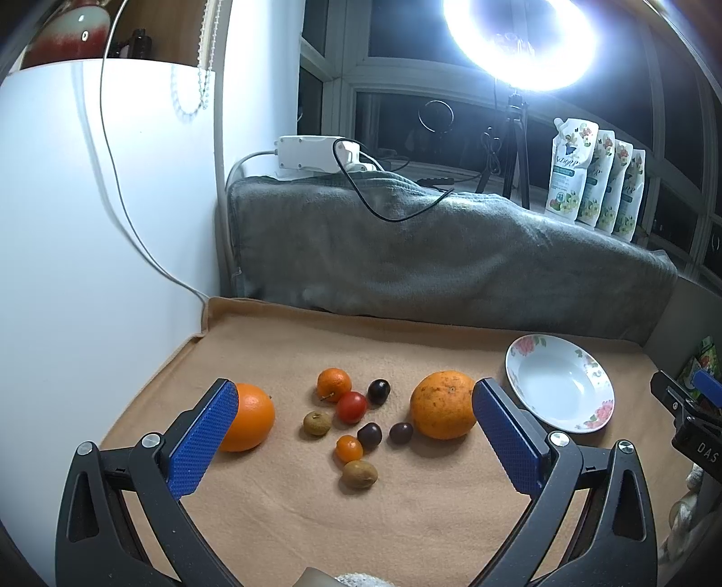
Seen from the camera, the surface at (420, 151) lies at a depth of 1002 mm.
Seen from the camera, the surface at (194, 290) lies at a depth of 348 mm.
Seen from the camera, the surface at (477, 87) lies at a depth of 747 mm.
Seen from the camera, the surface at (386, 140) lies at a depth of 995 mm.
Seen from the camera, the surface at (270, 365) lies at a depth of 329 mm.
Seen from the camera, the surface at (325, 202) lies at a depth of 342 mm.
